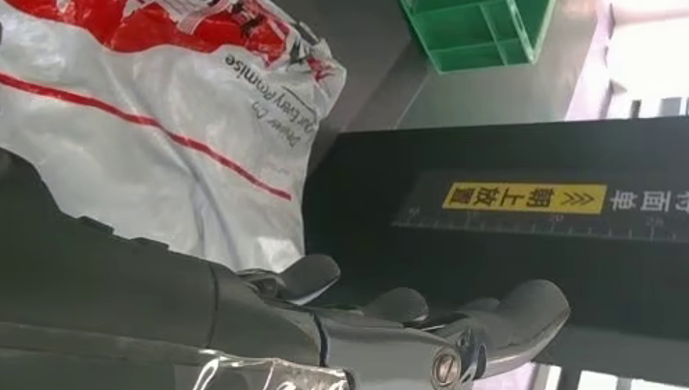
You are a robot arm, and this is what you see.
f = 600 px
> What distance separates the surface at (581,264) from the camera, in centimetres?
Roughly 27.5 cm from the viewpoint.
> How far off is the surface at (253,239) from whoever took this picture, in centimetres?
30.7 cm or so.
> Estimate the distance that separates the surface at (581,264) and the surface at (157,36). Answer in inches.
Straight line: 8.5 in.
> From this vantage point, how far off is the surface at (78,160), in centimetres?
About 24.8 cm.
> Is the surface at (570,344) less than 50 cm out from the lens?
Yes
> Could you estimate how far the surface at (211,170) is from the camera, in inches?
Its depth is about 11.2 in.
